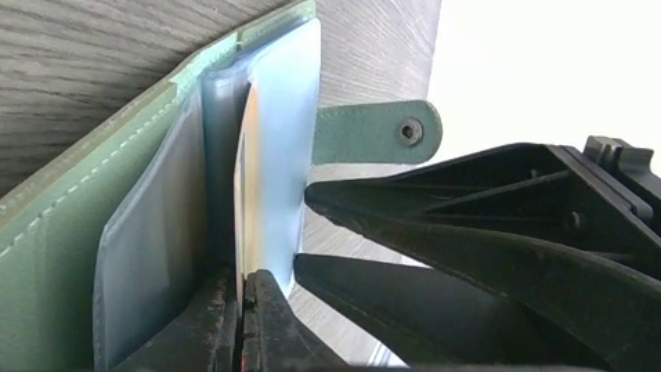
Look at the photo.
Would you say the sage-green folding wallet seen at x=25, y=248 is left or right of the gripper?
left
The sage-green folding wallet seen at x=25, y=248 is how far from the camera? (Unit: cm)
7.8 centimeters
